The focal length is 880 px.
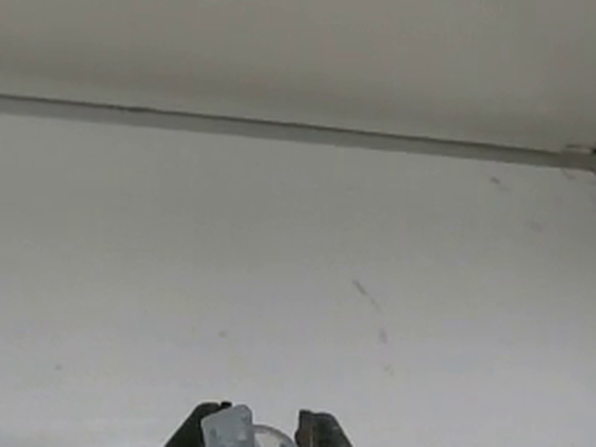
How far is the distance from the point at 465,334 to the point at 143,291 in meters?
0.191

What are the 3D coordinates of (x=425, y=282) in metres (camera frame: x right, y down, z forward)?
(0.076, 0.036, 0.520)

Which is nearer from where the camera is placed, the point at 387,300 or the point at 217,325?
the point at 217,325

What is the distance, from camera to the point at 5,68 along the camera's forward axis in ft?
1.624

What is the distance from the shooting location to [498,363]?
500 millimetres

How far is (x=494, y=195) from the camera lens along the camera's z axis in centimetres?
61.2

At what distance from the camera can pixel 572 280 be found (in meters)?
0.582

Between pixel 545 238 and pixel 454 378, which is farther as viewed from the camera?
pixel 545 238

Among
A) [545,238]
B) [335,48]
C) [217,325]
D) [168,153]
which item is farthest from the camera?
[545,238]

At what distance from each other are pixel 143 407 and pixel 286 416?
0.229 ft

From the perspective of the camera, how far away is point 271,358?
435mm

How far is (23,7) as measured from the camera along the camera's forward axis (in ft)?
1.538

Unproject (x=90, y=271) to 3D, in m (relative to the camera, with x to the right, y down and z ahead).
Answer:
(-0.102, 0.024, 0.429)

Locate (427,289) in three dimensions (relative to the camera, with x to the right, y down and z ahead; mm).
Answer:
(77, 40, 518)

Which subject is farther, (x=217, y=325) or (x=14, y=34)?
(x=14, y=34)

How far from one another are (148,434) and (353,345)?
0.131m

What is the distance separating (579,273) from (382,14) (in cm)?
21.7

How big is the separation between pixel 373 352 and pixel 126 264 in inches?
5.45

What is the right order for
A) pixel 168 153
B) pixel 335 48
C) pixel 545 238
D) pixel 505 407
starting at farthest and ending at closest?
pixel 545 238
pixel 335 48
pixel 168 153
pixel 505 407

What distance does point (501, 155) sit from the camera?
0.664 m

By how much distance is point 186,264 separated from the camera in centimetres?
45.6

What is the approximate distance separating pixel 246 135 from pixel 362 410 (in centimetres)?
19.8

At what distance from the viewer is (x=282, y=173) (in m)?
0.537
